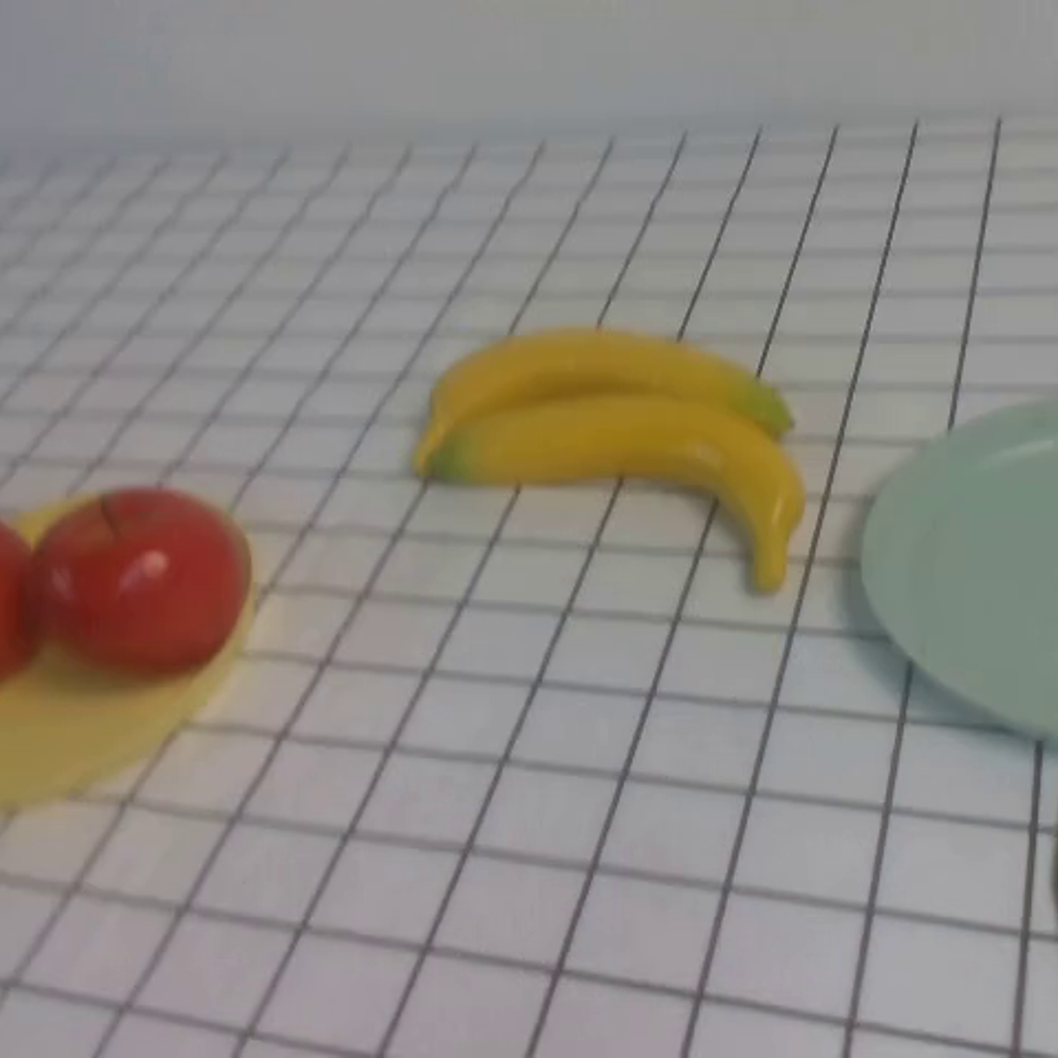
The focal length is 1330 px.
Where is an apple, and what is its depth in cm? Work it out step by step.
Pixel: (139, 583)
Endpoints: (116, 668), (161, 491)
Size in pixels = √((161 − 116)² + (668 − 491)²) = 183 px
Physical size ≈ 7.4 cm
Distance = focal length × physical size / size in pixels = 1330 × 7.4 / 183 = 53.8 cm
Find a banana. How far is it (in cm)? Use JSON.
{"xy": [618, 435], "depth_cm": 58.2}
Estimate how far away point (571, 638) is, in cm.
53.8
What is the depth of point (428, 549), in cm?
59.4
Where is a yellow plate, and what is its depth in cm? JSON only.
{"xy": [60, 726], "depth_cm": 54.1}
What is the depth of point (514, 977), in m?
0.435
